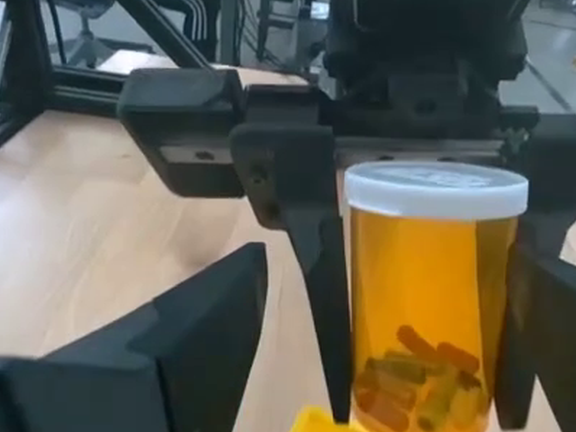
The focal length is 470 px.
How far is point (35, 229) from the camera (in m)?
0.359
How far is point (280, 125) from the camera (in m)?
0.130
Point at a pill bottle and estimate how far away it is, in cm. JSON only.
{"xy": [436, 210], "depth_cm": 9.8}
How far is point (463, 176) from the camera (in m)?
0.112
